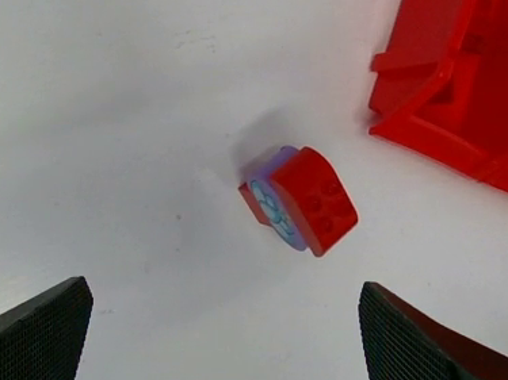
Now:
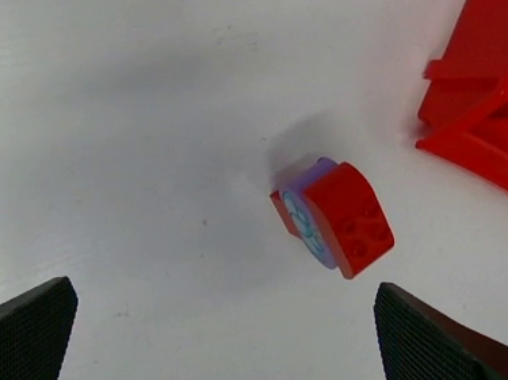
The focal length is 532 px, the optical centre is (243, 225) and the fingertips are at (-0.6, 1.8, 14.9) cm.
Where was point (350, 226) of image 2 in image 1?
[316, 204]
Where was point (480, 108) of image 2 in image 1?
[423, 92]
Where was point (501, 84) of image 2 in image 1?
[440, 67]
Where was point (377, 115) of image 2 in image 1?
[331, 107]
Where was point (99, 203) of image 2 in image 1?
[75, 208]
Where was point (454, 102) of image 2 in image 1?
[400, 89]
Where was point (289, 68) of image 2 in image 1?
[246, 67]
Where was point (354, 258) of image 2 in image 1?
[322, 235]
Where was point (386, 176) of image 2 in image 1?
[345, 163]
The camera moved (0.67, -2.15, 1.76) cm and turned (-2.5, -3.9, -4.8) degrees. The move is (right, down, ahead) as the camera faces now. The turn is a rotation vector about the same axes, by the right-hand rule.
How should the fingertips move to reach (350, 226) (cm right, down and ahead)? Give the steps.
Match in image 1: (316, 204)
Lens distortion: small
Corrected for the turn = (316, 204) rotated by (2.5, 3.9, 4.8) degrees = (356, 188)
Disparity in y = 188 − 226 = -38 px
Pixels from centre = 188 − 225 = -37 px
Depth = (focal length × move down − pixels from centre × move ahead) ÷ disparity = (532 × (-2.15) − (-37) × 1.76) ÷ (-38) = (-1143.8 − (-65.12)) ÷ (-38) = -1078.68 ÷ (-38) = 28.4 cm
Right of the camera = (x − centre x) × depth ÷ focal length = (350 − 243) × 28.4 ÷ 532 = 5.7 cm
Down from the camera = (y − centre y) × depth ÷ focal length = (226 − 225) × 28.4 ÷ 532 = 0.1 cm
Offset = (right, down, depth) − fingertips = (5.7, 0.1, 28.4) − (-0.6, 1.8, 14.9) = (6.3, -1.7, 13.5) cm
Between the fingers? no
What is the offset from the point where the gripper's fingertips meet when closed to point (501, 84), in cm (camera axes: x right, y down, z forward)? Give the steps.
Match in image 1: (440, 67)
Lens distortion: small
Corrected for the turn = (440, 67) rotated by (2.5, 3.9, 4.8) degrees = (500, 56)
Disparity in y = 56 − 84 = -28 px
Pixels from centre = 56 − 225 = -169 px
Depth = (focal length × move down − pixels from centre × move ahead) ÷ disparity = (532 × (-2.15) − (-169) × 1.76) ÷ (-28) = (-1143.8 − (-297.44)) ÷ (-28) = -846.36 ÷ (-28) = 30.2 cm
Right of the camera ≈ 14.8 cm
Down from the camera ≈ -8.1 cm
Offset = (right, down, depth) − fingertips = (14.8, -8.1, 30.2) − (-0.6, 1.8, 14.9) = (15.4, -9.9, 15.3) cm
Between the fingers? no
